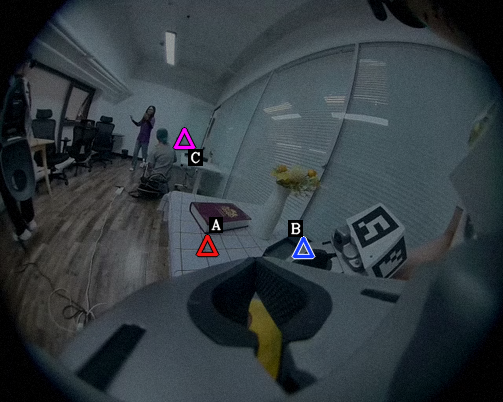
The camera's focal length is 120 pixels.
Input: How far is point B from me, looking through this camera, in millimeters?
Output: Seen from the camera, point B lies at a depth of 205 millimetres.
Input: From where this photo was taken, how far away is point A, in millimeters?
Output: From where the picture was taken, point A is about 337 millimetres away.
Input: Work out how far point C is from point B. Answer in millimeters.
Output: Point C and point B are 4351 millimetres apart.
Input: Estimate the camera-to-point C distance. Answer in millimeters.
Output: The distance between the lens and point C is 3246 millimetres.
